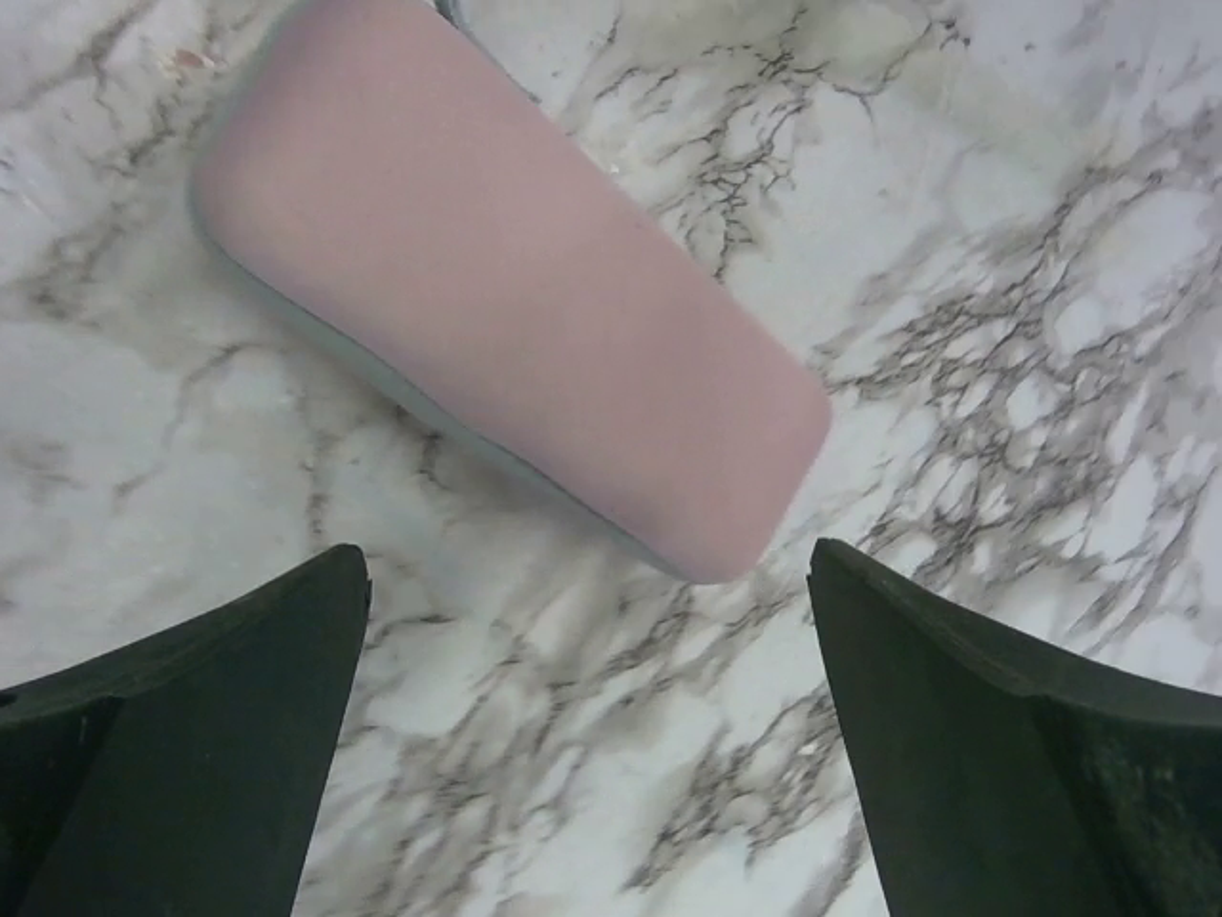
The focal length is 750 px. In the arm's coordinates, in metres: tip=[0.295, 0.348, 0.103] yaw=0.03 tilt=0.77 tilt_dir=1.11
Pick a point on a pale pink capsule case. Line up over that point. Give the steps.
Pale pink capsule case: pixel (384, 180)
Going straight down, the gripper lands at: (474, 474)
Gap right in the image ≈ -0.028 m
Gap up in the image ≈ 0.076 m
Image right, in the arm's axes = (cos(yaw), sin(yaw)) = (cos(0.03), sin(0.03)) = (1.000, 0.030)
Image up, in the arm's axes = (-sin(yaw), cos(yaw)) = (-0.030, 1.000)
Move = gap right · image right + gap up · image up = -0.028 · (1.000, 0.030) + 0.076 · (-0.030, 1.000) = (-0.030, 0.075) m
Target = tip + move = (0.295, 0.348) + (-0.030, 0.075) = (0.265, 0.423) m
Distance to move = √((-0.030)² + 0.075²) = 0.081 m
Lined up to begin with (within 0.02 m)? 0.081 ≥ 0.02, so no
